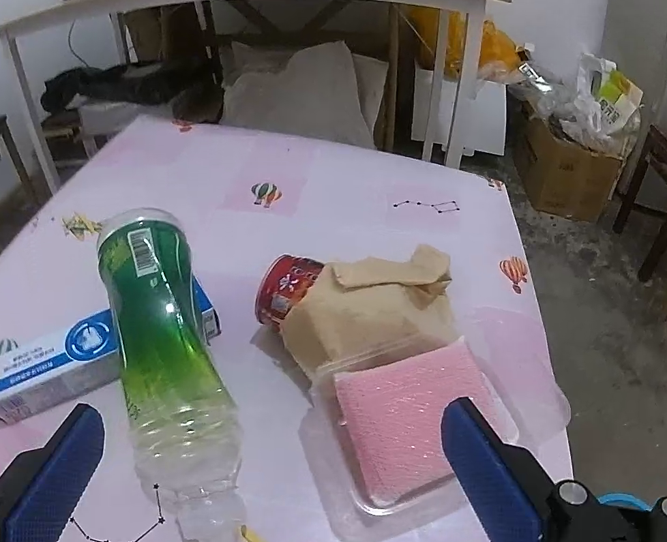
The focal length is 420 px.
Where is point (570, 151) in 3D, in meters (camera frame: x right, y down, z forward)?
(0.797, -0.395, 1.199)

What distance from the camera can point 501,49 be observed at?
4.742 feet

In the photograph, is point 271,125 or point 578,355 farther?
point 271,125

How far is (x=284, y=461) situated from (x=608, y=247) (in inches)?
55.87

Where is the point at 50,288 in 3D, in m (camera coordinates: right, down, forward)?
(-0.284, 0.015, 0.357)

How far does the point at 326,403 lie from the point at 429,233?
0.764 ft

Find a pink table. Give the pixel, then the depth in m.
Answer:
(343, 194), 0.495 m

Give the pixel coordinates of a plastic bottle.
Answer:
[166,359]

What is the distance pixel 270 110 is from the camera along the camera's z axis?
1.178 metres

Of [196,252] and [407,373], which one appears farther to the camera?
[196,252]

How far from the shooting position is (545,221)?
51.89 inches

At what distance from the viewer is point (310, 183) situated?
51.1cm

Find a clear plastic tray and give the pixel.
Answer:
(541, 407)

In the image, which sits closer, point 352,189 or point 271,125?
point 352,189

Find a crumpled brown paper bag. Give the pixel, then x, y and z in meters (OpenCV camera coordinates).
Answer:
(377, 303), at (0.030, 0.022, 0.280)

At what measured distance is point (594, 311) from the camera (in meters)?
1.021

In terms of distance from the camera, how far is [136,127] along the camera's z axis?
657mm

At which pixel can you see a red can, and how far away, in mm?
(285,286), 295 mm

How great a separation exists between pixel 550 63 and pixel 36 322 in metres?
2.219

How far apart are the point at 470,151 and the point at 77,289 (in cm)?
148.6

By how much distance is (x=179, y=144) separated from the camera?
59.7cm

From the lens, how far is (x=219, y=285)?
37.4 cm
